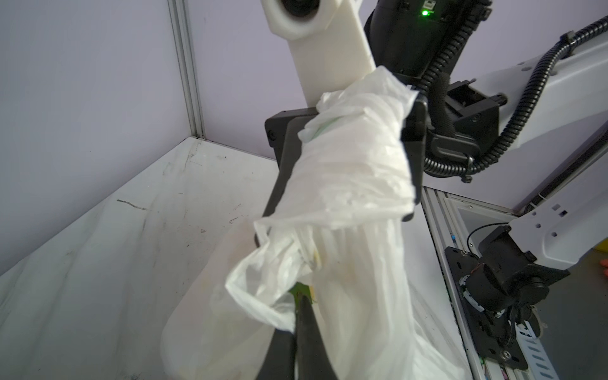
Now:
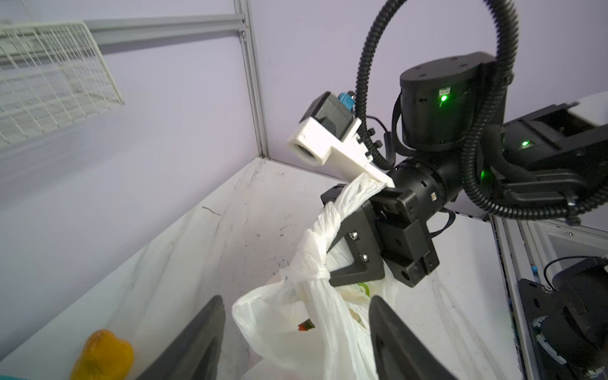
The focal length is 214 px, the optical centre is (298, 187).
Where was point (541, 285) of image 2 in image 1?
[460, 250]
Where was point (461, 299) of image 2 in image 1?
[409, 271]
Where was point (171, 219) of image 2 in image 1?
[65, 219]
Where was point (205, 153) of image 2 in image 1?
[117, 128]
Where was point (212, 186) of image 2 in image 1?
[129, 173]
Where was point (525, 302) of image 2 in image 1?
[451, 265]
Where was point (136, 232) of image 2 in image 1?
[0, 244]
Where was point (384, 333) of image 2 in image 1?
on the gripper
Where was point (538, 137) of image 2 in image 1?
moved
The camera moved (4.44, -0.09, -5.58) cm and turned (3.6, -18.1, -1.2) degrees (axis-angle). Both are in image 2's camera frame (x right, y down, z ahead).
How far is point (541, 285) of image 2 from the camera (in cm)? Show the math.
Match in image 1: (460, 250)
Lens distortion: small
Corrected for the turn = (460, 250) rotated by (-3.6, 18.1, 1.2) degrees = (612, 300)
Disparity in x = 612 - 541 = 71 px
Pixels from centre = 612 - 298 = 314 px
Depth = (focal length * move right - pixels from centre * move ahead) / disparity = (214 * 4.44 - 314 * (-5.58)) / 71 = (950.16 - (-1752.12)) / 71 = 2702.28 / 71 = 38.1 cm
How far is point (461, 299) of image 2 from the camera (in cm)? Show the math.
Match in image 1: (409, 271)
Lens distortion: small, but non-square pixels can throw off triangulation
Depth ~ 38.4 cm
